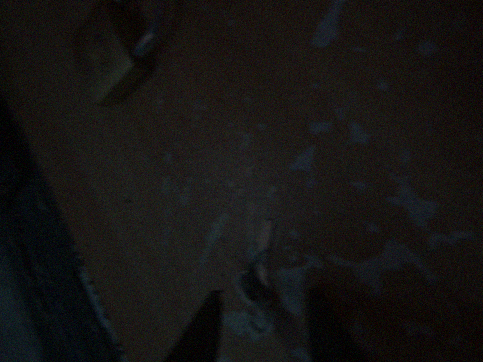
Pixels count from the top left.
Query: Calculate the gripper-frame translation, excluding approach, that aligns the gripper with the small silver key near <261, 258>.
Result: 0.0 centimeters left, 0.6 centimeters up
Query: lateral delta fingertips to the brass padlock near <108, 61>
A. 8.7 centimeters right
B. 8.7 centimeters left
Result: B. 8.7 centimeters left
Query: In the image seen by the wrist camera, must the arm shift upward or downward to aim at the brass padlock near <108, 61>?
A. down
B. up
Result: B. up
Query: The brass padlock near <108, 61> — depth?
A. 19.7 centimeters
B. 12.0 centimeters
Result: B. 12.0 centimeters
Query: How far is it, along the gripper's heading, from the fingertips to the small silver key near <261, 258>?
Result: 1.7 centimeters
